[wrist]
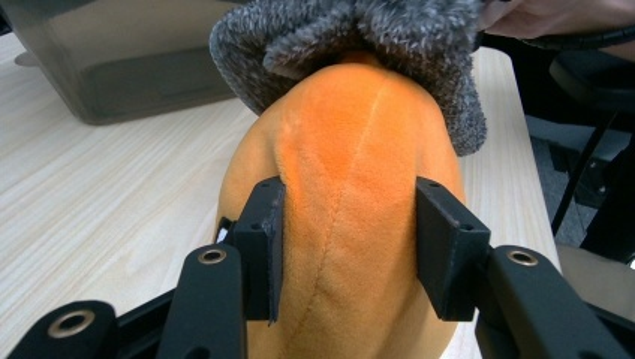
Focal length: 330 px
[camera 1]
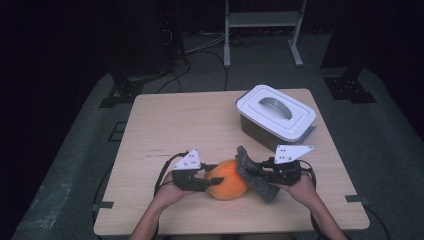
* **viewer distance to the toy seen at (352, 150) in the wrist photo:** 8.6 centimeters
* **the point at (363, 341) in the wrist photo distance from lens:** 7.6 centimeters
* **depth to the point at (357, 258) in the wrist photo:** 7.8 centimeters
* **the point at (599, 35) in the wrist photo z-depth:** 23.9 centimeters
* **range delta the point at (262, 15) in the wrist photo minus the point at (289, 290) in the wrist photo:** 5.5 centimeters
